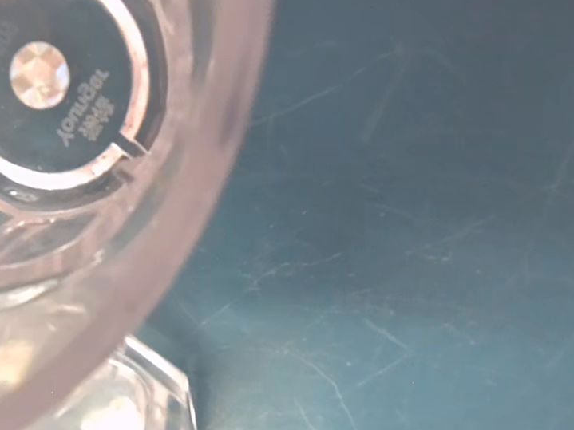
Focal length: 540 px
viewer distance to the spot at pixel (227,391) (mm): 136
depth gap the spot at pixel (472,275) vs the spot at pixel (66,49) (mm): 21
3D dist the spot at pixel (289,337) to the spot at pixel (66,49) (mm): 84
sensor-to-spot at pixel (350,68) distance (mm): 129
